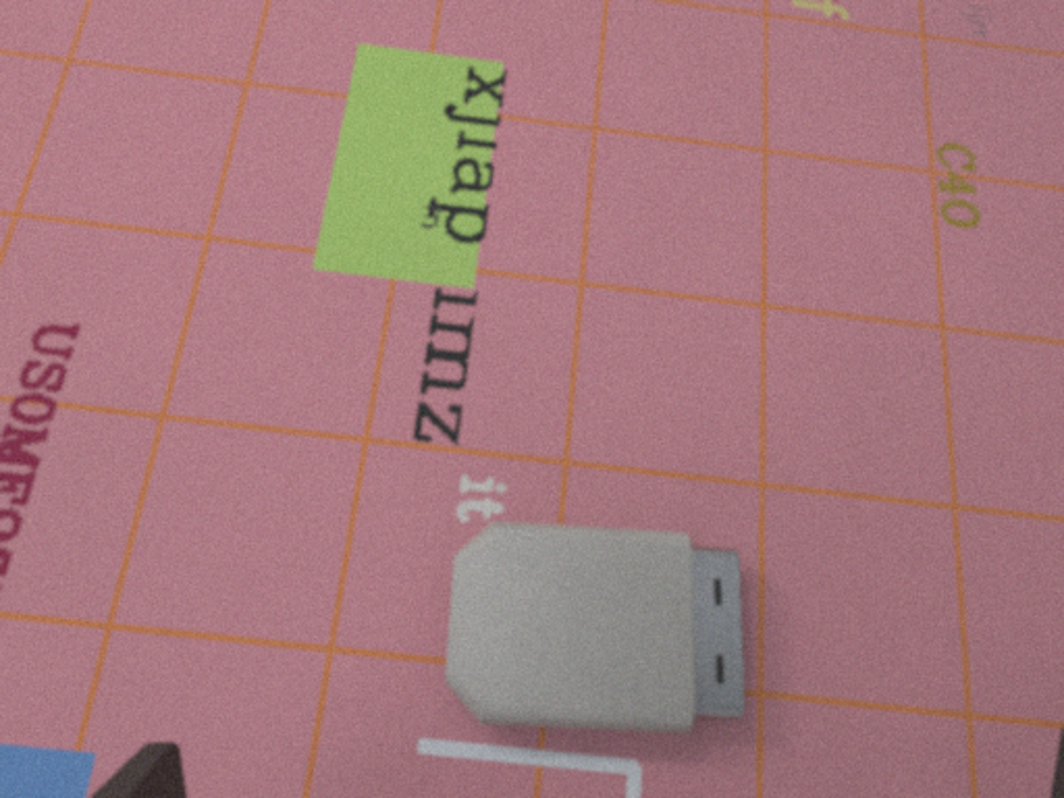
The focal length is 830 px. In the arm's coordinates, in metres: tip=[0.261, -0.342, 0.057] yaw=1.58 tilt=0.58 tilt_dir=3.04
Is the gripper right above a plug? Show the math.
Plug: pixel (595, 628)
Going straight down, the gripper lands at: (576, 753)
Error right in the picture ≈ 0.003 m
Error up in the picture ≈ 0.019 m
Picture right, in the arm's axes = (cos(yaw), sin(yaw)) = (cos(1.58), sin(1.58)) = (-0.009, 1.000)
Picture up, in the arm's axes = (-sin(yaw), cos(yaw)) = (-1.000, -0.009)
Move = error right · picture right + error up · picture up = 0.003 · (-0.009, 1.000) + 0.019 · (-1.000, -0.009) = (-0.019, 0.003) m
New position = tip + move = (0.261, -0.342) + (-0.019, 0.003) = (0.242, -0.339) m
Distance to move = √((-0.019)² + 0.003²) = 0.019 m
Lined up (within 0.02 m)? 0.019 < 0.02, so yes
